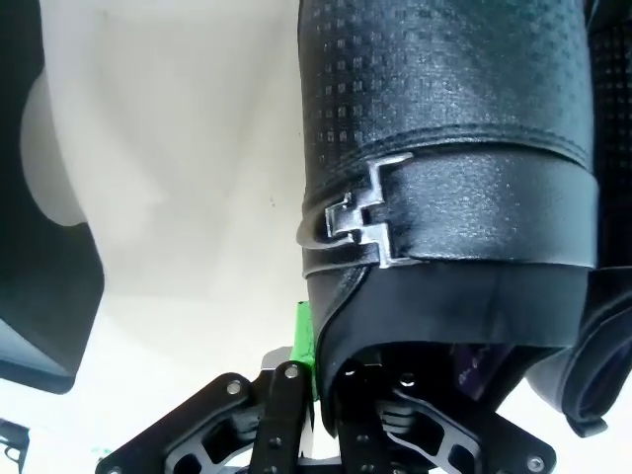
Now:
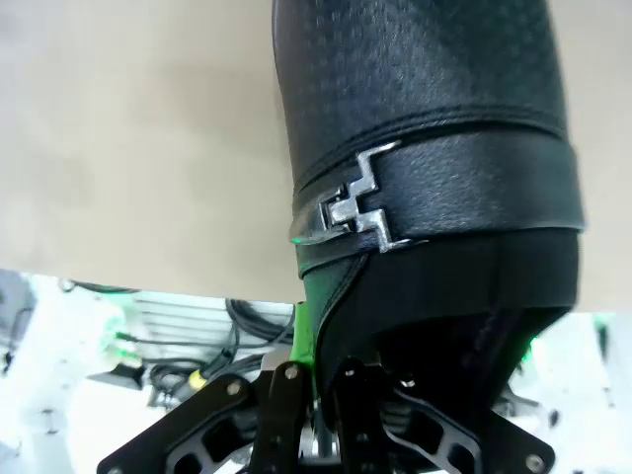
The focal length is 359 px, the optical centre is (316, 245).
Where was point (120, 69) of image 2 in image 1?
[80, 389]
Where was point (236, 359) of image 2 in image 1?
hidden
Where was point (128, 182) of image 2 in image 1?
[99, 421]
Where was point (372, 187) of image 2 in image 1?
moved
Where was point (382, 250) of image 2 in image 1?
moved
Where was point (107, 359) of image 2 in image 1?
[93, 457]
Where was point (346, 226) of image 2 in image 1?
moved
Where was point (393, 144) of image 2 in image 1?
moved
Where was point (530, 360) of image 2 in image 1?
hidden
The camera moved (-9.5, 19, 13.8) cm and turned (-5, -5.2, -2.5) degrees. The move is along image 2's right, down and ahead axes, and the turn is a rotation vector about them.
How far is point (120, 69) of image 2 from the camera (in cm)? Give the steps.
In image 1: (80, 389)
Lens distortion: too large to triangulate
Estimated depth ≈ 15.0 cm
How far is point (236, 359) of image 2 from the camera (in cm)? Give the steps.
In image 1: hidden, so can't triangulate
Estimated depth ≈ 57.1 cm
